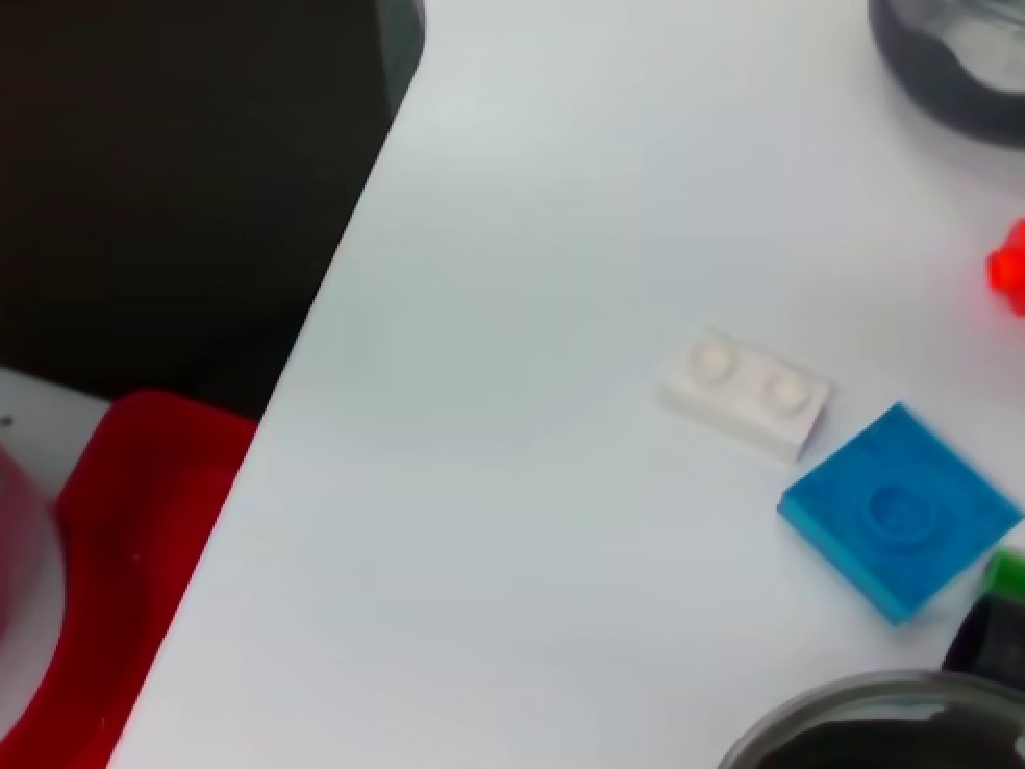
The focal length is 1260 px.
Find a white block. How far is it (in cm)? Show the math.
Location: (744, 392)
Opposite edges: (675, 360), (818, 424)
Size in the image = √((818 - 675)² + (424 - 360)²) = 157 px
Actual size ≈ 3.2 cm
Depth = focal length × actual size / size in the image = 1260 × 3.2 / 157 = 25.7 cm
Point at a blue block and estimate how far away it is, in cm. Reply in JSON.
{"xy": [901, 509], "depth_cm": 25.3}
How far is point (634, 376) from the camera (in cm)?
28.1
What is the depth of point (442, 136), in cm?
32.0
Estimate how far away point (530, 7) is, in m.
0.336
